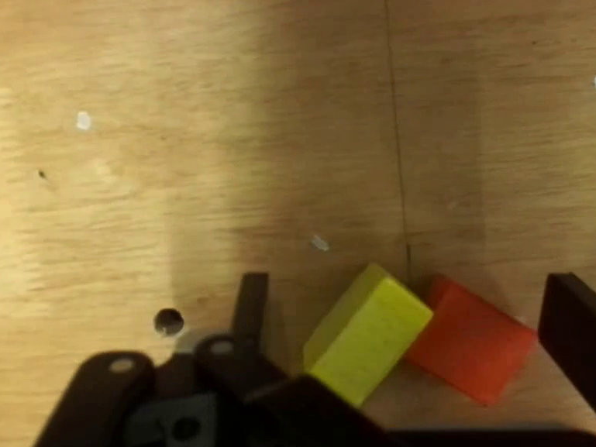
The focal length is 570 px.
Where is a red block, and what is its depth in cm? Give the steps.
Pixel: (473, 345)
Opposite edges: (442, 380), (489, 303)
Apparent size = √((489 - 442)² + (380 - 303)²) = 90 px
Physical size ≈ 2.7 cm
Depth = focal length × physical size / apparent size = 570 × 2.7 / 90 = 17.1 cm
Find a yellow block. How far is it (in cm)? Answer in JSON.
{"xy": [369, 339], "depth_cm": 15.7}
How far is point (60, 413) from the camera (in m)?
0.10
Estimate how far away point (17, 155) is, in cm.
17.8
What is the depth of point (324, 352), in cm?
15.7
